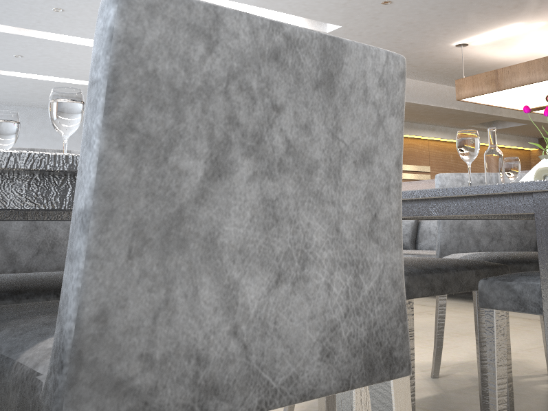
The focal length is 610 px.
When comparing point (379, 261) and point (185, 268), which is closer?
point (185, 268)

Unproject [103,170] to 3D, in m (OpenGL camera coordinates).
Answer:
(-0.14, 0.03, -0.49)

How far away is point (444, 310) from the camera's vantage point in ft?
7.50

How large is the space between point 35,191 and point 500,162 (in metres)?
1.37

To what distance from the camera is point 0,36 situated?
19.7 ft

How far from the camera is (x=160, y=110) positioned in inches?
20.4

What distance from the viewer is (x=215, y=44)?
0.54 metres

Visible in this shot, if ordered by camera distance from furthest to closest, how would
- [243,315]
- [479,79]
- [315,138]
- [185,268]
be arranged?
[479,79] → [315,138] → [243,315] → [185,268]

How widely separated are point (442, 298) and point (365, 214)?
5.63 feet

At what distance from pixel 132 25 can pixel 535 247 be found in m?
2.15

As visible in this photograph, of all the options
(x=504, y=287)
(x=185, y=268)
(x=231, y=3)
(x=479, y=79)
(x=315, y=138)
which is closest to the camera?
(x=185, y=268)

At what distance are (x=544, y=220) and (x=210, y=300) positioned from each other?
0.76m

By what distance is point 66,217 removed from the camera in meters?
1.35

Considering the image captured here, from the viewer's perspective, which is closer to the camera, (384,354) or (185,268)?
(185,268)

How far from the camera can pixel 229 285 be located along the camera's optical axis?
57 cm

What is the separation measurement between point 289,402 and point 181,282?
18 cm

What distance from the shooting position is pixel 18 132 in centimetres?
112

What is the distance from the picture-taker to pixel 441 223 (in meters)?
2.30

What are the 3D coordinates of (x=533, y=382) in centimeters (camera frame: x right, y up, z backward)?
(93, -63, -222)

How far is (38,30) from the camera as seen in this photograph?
585 cm

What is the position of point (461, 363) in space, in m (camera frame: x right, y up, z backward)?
(0.77, -0.64, -2.55)

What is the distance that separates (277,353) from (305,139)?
213 mm

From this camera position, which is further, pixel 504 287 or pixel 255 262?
pixel 504 287
